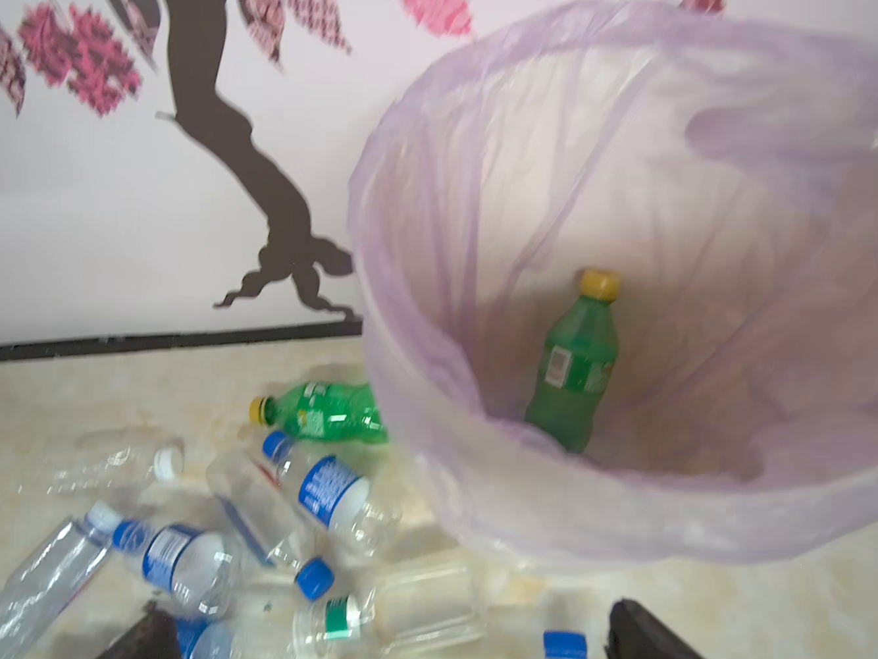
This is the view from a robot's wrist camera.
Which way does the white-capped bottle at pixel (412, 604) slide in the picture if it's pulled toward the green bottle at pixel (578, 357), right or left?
right

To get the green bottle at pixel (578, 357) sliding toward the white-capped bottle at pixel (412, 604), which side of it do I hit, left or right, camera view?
right

